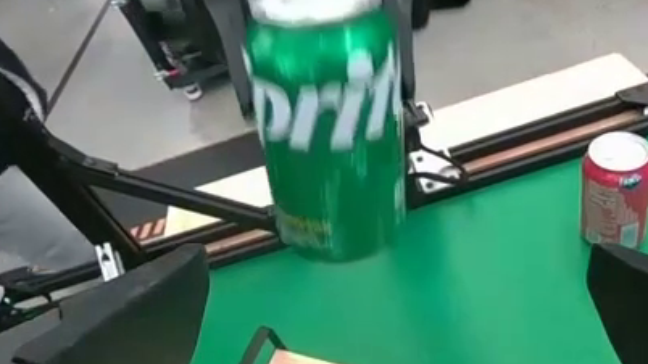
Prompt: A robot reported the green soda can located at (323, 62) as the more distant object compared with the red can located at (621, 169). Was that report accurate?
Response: no

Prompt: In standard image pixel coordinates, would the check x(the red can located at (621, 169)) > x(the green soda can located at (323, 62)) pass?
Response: yes

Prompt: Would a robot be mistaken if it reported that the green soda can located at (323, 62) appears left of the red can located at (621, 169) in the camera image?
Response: no

